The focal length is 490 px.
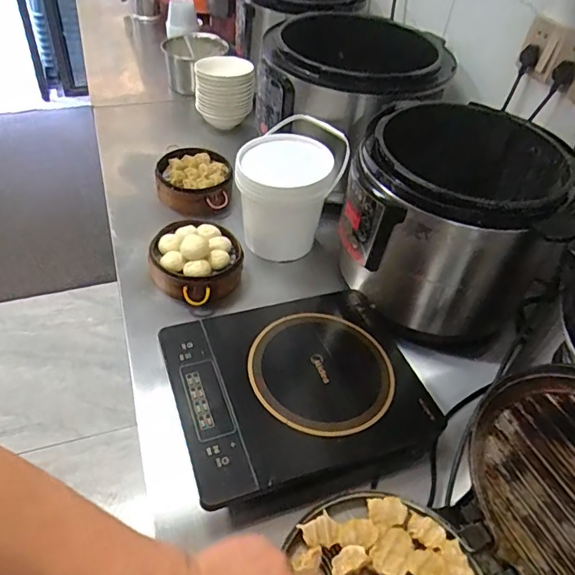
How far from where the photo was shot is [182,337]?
0.730 m

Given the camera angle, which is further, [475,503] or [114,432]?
[114,432]

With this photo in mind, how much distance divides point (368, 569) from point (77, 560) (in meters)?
0.358

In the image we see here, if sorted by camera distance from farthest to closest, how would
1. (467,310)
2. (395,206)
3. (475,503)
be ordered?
(467,310) > (395,206) > (475,503)

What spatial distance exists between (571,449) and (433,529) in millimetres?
188

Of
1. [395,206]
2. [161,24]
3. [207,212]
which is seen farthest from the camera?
[161,24]

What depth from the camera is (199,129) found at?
1.363 metres

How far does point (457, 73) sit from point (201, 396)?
833 millimetres

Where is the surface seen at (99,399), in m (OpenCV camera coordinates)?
(-0.619, 0.366, 1.596)

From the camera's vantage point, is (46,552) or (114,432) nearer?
(46,552)

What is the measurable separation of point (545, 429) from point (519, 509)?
0.100m

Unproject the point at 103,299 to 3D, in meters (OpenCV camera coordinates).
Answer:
(-0.730, 0.047, 1.915)

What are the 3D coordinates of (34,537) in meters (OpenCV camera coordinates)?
(-0.164, 0.161, 0.314)

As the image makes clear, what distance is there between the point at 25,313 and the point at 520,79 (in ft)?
5.687

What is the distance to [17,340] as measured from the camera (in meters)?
1.729

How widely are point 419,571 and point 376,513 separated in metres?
0.073

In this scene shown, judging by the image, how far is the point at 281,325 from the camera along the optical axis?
2.546ft

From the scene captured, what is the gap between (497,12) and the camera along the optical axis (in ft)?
3.423

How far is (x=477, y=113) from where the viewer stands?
841 millimetres

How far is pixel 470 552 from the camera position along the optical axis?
57.4 cm

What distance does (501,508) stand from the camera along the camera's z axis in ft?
1.814

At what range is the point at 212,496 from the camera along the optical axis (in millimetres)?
577

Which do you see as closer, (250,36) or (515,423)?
(515,423)
